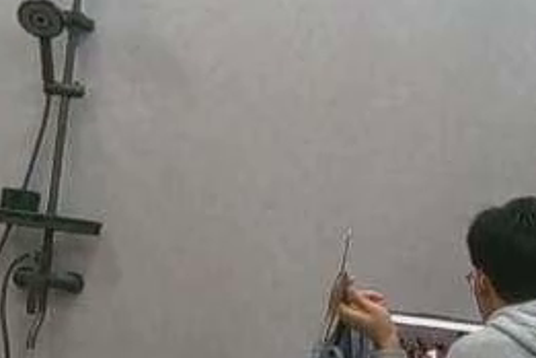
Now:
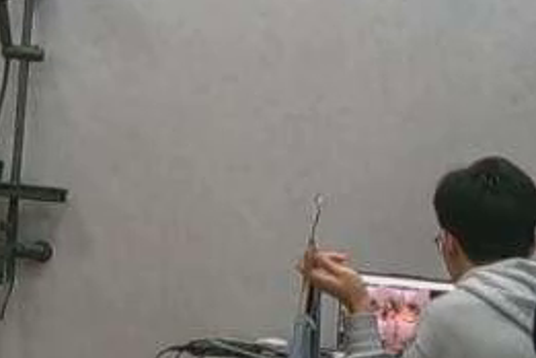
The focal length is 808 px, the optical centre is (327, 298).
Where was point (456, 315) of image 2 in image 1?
[485, 353]
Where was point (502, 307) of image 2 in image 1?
[531, 346]
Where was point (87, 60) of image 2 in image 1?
[126, 98]
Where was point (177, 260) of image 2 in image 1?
[207, 295]
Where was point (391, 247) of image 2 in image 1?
[419, 288]
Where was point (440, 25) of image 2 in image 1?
[472, 70]
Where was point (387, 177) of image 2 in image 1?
[416, 218]
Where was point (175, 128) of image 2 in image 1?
[209, 165]
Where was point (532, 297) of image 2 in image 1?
out of view
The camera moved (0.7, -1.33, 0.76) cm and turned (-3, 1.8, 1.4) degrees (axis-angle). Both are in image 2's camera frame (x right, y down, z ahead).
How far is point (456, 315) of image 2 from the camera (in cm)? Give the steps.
In image 1: (485, 353)
Lens distortion: small
With the camera's turn undone = (485, 353) rotated by (3, -1.8, -1.4) degrees = (459, 307)
Disparity in y = 307 - 315 = -8 px, too small to triangulate
Estimated depth ≈ 130.0 cm
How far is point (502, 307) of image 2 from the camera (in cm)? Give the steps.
In image 1: (531, 346)
Lens distortion: small
With the camera's turn undone = (531, 346) rotated by (3, -1.8, -1.4) degrees = (504, 299)
Disparity in y = 299 - 307 = -8 px, too small to triangulate
Estimated depth ≈ 129.0 cm
